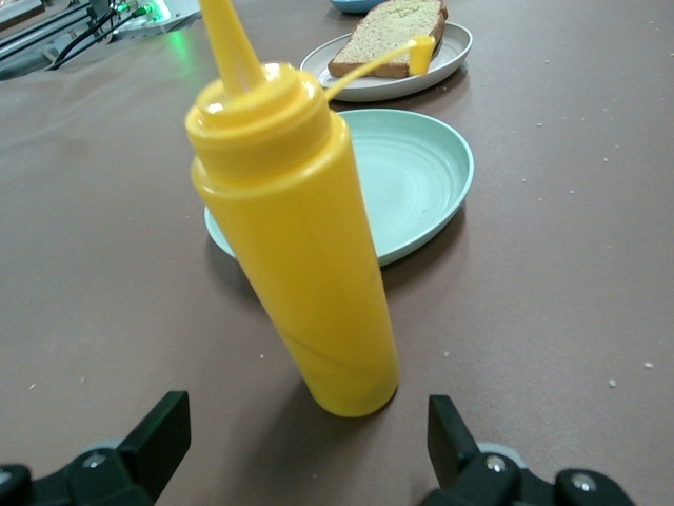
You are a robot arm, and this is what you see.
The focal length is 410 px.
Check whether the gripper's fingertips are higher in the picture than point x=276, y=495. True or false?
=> True.
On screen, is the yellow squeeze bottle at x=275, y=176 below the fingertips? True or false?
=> False.
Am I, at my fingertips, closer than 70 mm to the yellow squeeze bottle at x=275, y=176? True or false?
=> False.
